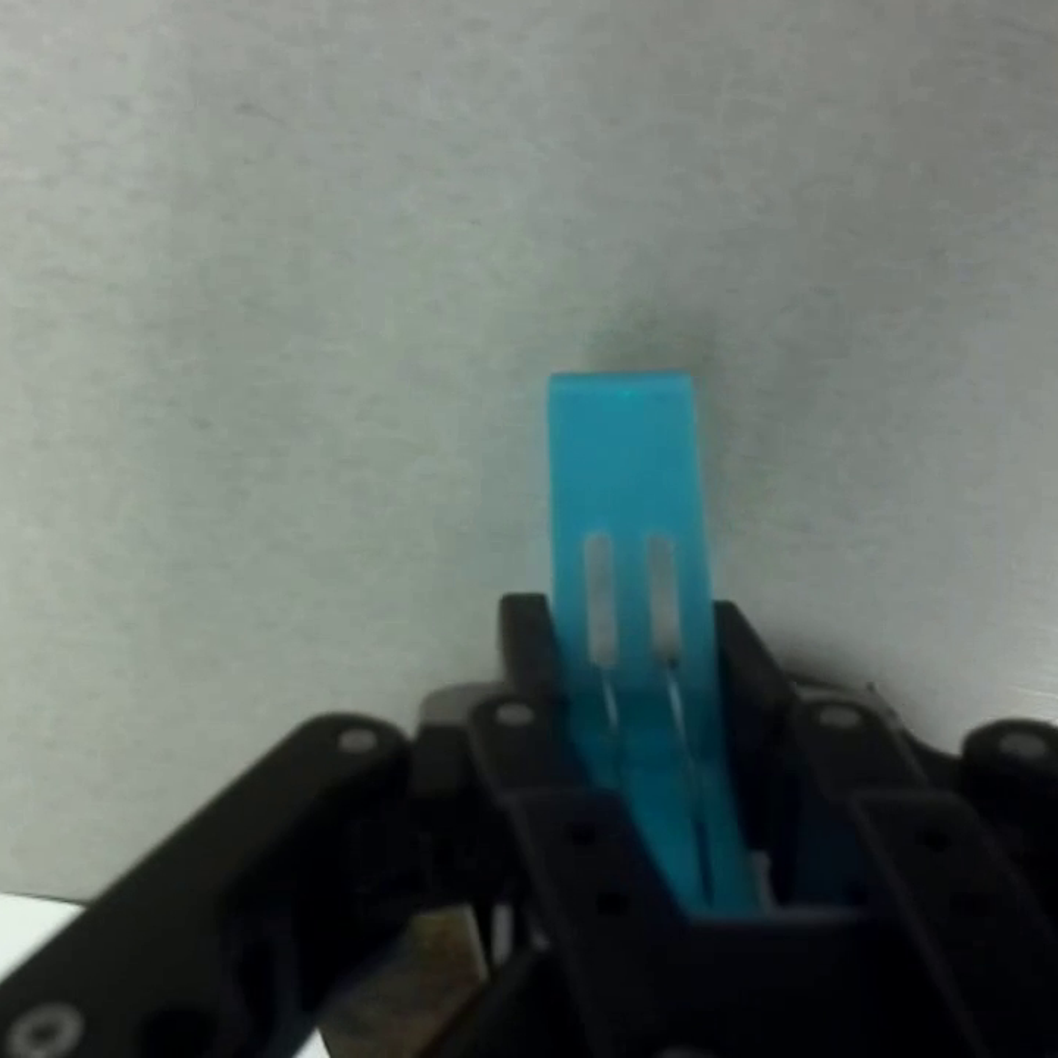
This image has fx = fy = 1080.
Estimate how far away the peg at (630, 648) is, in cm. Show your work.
Actual span ~ 2.2 cm
Edge pixels: (562, 657), (715, 637)
Span in pixels = sqrt((715 - 562)**2 + (657 - 637)**2) = 154 px
Depth = focal length * actual span / span in pixels = 1080 * 2.2 / 154 = 15.4 cm
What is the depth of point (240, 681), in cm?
23.1
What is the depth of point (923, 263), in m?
0.199
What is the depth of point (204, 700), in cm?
23.3
